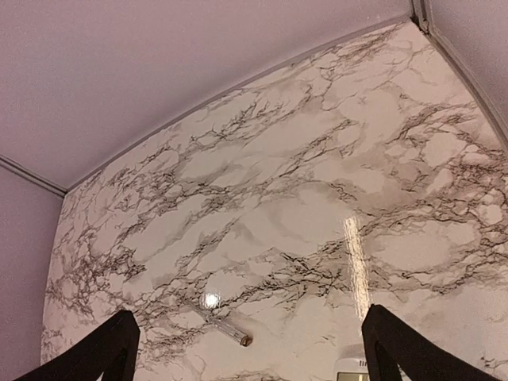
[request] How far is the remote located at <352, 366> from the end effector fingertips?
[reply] 193 millimeters
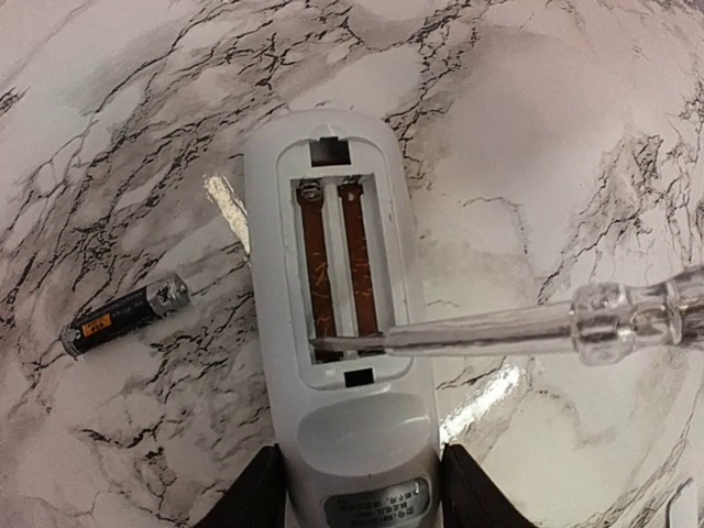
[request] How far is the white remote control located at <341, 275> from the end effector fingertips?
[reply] 52 millimeters
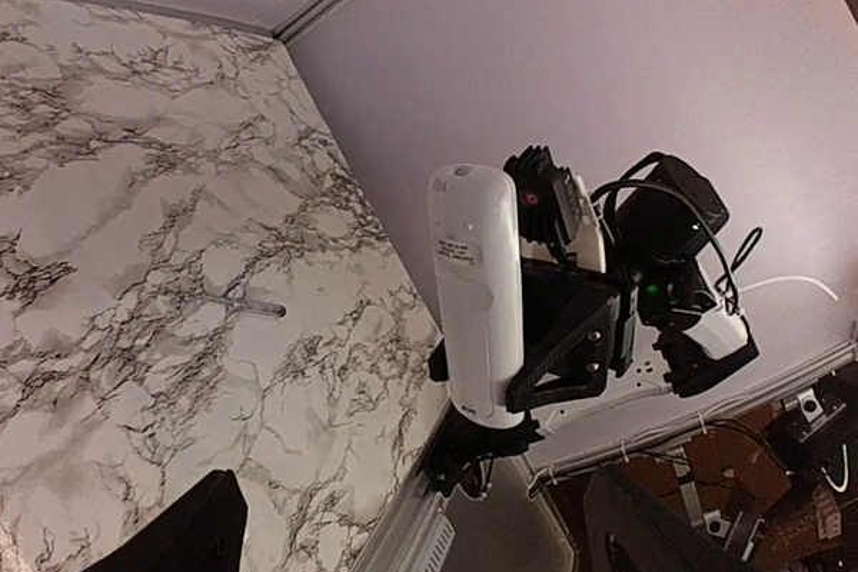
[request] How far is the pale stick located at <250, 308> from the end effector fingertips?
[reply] 428 millimeters
